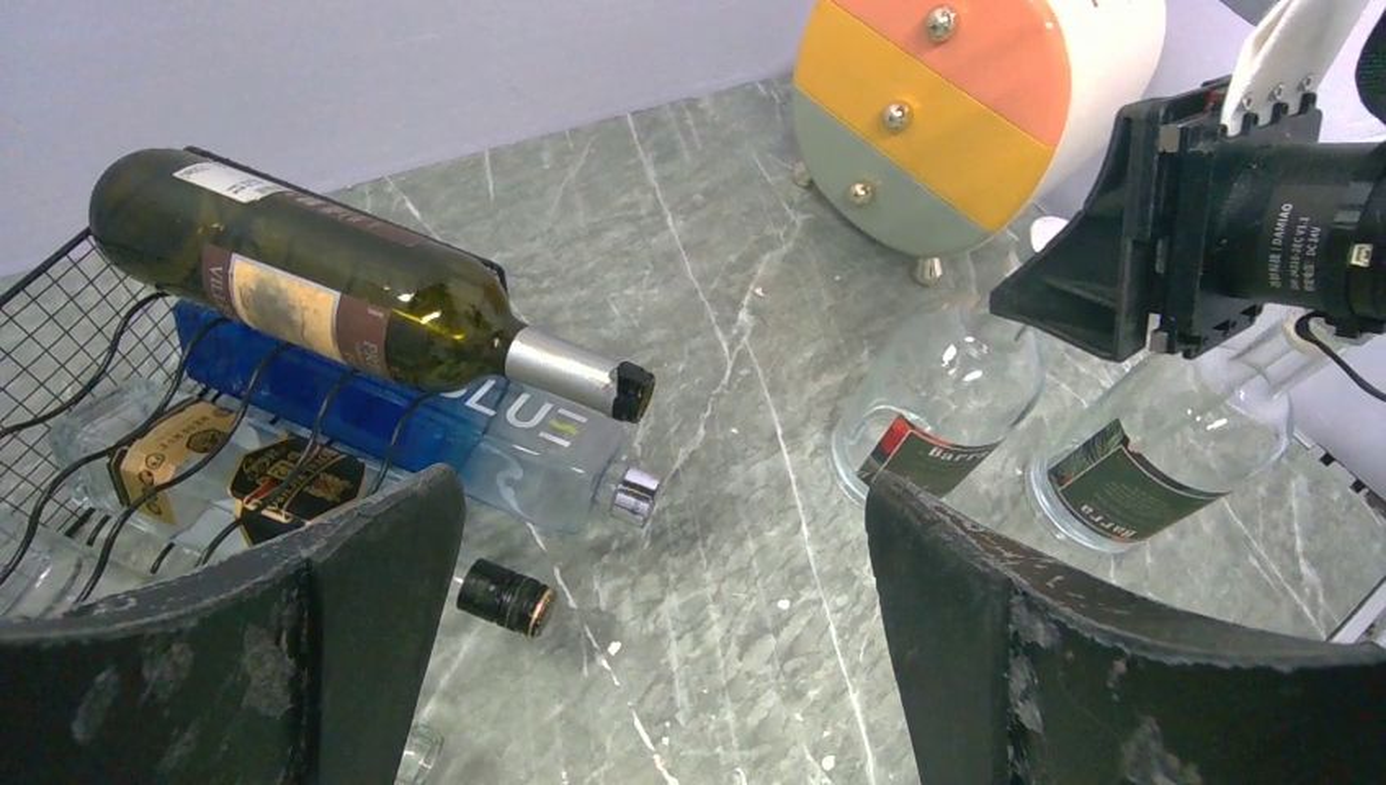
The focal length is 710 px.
the dark green wine bottle at (339, 282) aperture needed - 7 cm.
the small bottle at (1185, 429) z distance from camera - 41 cm.
the dark green wine bottle at (339, 282) length - 29 cm.
the small bottle at (1185, 429) → the dark green wine bottle at (339, 282) length - 47 cm.
sensor-to-dark green wine bottle at (339, 282) distance - 33 cm.
